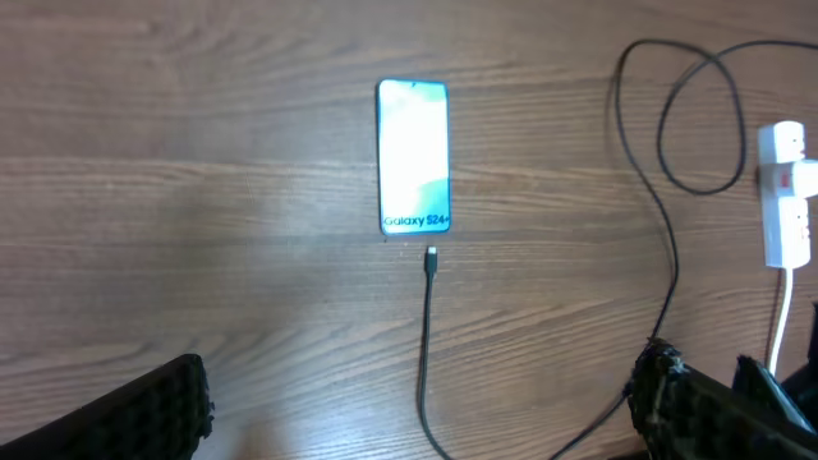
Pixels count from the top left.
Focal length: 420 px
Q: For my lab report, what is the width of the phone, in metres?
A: The phone: about 0.075 m.
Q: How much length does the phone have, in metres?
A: Probably 0.156 m.
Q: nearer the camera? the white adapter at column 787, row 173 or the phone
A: Going with the phone.
